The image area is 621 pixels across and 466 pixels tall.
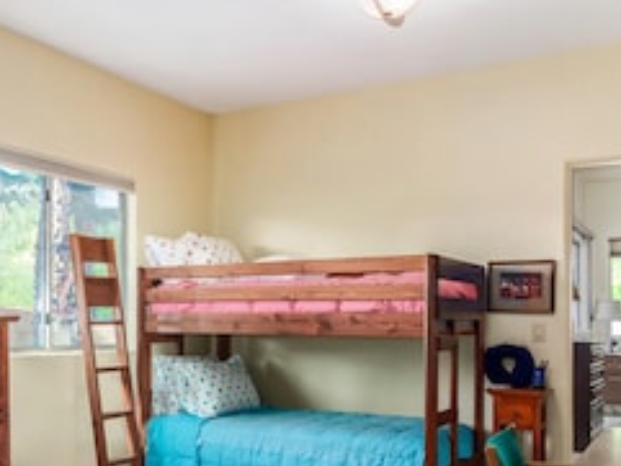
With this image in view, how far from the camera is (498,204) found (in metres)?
5.10

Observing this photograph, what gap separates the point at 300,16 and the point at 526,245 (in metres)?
2.03

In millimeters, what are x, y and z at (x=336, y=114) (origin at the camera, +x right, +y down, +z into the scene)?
(146, -827, 5621)

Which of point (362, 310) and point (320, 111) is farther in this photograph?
point (320, 111)

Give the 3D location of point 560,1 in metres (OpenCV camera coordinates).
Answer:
(1.21, -1.14, 4.18)

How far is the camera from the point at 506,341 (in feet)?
16.3

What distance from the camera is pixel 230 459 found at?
14.6ft

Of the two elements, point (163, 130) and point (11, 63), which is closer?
point (11, 63)

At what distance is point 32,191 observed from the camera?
14.4 feet

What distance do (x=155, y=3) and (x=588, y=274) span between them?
6.52m

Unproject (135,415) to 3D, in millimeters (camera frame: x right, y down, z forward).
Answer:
(-1127, 1170, 4614)

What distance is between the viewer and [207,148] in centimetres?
599

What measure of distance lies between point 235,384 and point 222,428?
472 mm

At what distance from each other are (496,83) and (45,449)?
3613 mm

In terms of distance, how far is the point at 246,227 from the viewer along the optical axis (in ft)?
19.1

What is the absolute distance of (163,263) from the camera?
5.01 meters

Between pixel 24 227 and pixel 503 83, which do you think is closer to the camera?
pixel 24 227

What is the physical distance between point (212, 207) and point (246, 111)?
2.53ft

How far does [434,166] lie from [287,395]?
1909 millimetres

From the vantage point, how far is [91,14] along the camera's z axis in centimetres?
401

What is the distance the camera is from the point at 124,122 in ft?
16.6
